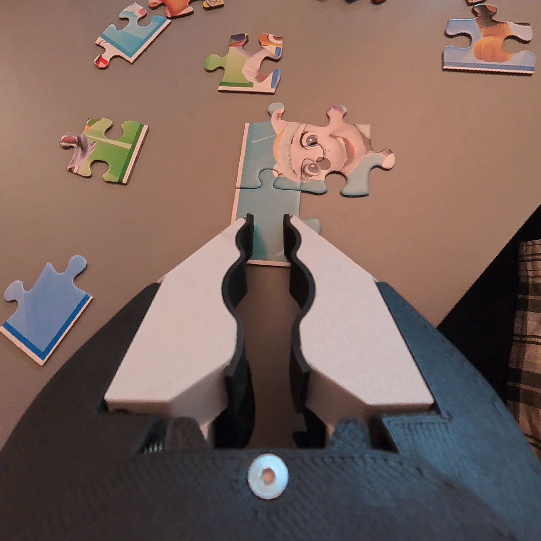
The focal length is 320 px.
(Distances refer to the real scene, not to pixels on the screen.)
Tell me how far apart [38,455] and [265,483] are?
0.039m

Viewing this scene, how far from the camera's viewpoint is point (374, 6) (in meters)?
0.177

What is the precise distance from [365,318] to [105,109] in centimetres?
19.1

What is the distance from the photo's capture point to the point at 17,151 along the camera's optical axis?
18.5 cm

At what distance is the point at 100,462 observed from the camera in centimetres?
5.6

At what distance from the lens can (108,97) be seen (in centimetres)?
18.6

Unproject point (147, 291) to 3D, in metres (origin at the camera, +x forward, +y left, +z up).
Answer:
(0.092, 0.035, -0.006)

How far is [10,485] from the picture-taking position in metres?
0.054

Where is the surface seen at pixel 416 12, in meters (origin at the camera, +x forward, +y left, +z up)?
(0.172, -0.082, 0.145)

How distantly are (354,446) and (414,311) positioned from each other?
0.135ft

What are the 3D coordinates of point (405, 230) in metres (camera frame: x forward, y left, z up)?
(0.148, -0.063, 0.019)

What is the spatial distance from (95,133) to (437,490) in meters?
0.212

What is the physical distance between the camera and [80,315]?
0.158 metres

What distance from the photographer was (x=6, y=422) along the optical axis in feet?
0.495

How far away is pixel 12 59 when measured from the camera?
202mm

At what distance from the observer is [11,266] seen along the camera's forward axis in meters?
0.169
